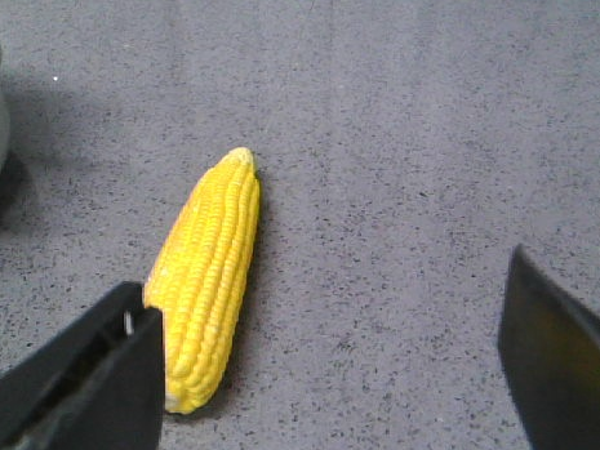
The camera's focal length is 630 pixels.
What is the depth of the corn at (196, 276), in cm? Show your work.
Real size ~ 4.7 cm
Edge pixels: (154, 267), (244, 288)
Size in pixels = sqrt((244 - 154)**2 + (288 - 267)**2) = 92 px
Depth = focal length * real size / size in pixels = 630 * 4.7 / 92 = 32.2 cm
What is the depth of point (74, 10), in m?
0.65
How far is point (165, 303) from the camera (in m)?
0.30
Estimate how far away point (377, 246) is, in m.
0.40
